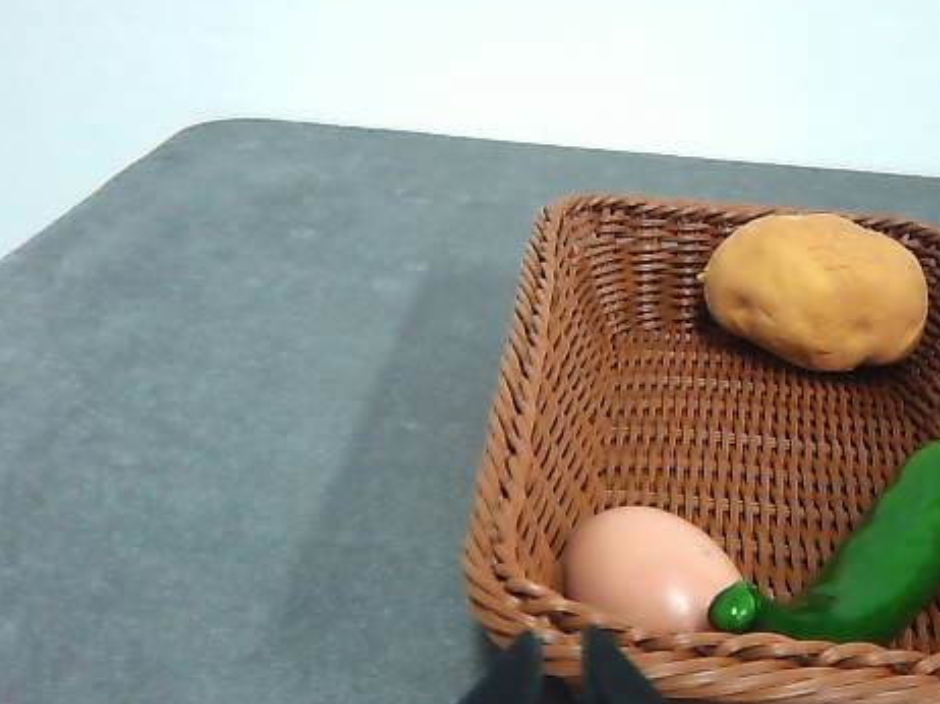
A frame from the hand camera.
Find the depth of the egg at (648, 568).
Looking through the camera, the egg at (648, 568) is about 0.244m away.
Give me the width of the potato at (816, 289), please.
In reality, the potato at (816, 289) is 0.064m wide.
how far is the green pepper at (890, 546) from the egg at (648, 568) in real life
Going straight from the egg at (648, 568) to the green pepper at (890, 546) covers 0.079m.
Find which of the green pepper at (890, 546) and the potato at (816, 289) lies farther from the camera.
Of the green pepper at (890, 546) and the potato at (816, 289), the camera is farther from the potato.
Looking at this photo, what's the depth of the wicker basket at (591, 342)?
Along the camera's viewing axis, the wicker basket at (591, 342) is 0.390m out.
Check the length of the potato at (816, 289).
End to end, the potato at (816, 289) spans about 0.092m.
